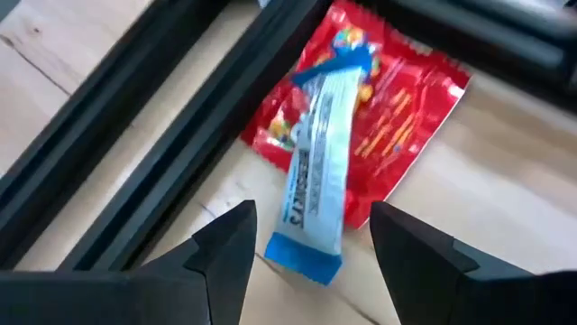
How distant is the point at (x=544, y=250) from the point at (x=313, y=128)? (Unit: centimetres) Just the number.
10.0

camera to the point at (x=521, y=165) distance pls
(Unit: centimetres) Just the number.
11.8

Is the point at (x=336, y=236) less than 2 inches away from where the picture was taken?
no

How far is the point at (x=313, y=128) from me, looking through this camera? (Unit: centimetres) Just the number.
11.9

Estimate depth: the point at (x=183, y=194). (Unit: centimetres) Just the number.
13.1

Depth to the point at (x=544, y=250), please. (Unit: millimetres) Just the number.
110

